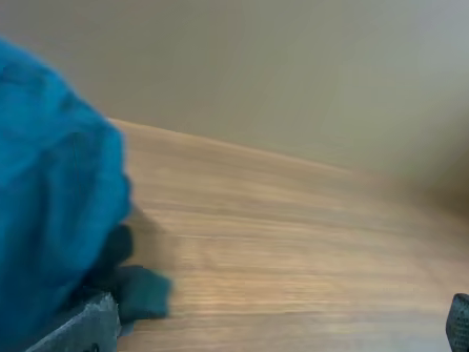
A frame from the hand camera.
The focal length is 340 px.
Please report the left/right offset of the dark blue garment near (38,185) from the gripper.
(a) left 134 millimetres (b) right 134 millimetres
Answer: a
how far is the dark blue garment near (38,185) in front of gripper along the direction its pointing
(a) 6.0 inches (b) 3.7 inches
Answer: b
